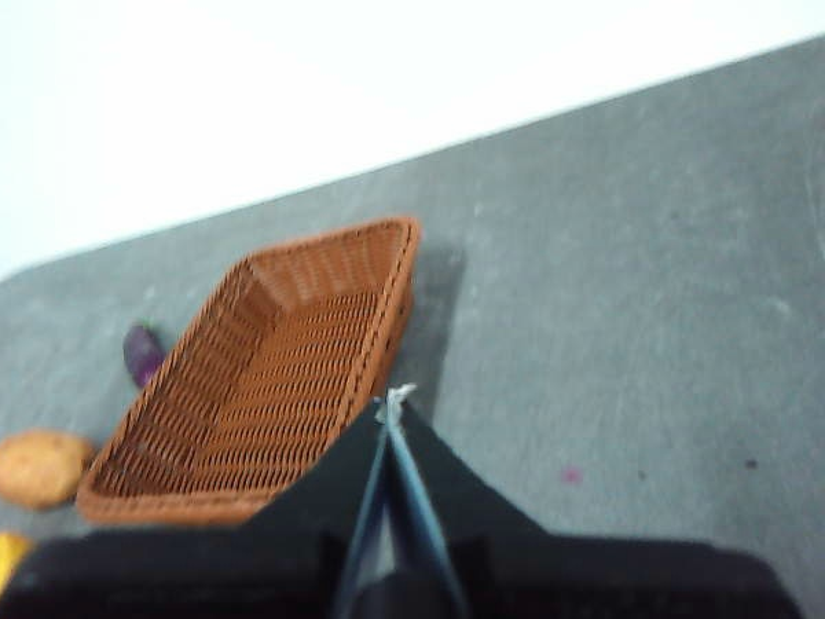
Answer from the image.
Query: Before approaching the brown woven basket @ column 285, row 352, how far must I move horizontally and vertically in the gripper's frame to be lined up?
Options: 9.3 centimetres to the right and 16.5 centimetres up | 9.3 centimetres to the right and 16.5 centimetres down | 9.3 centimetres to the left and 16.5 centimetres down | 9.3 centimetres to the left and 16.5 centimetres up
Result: 9.3 centimetres to the left and 16.5 centimetres down
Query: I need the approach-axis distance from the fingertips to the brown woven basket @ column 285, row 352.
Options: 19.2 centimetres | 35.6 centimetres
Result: 35.6 centimetres
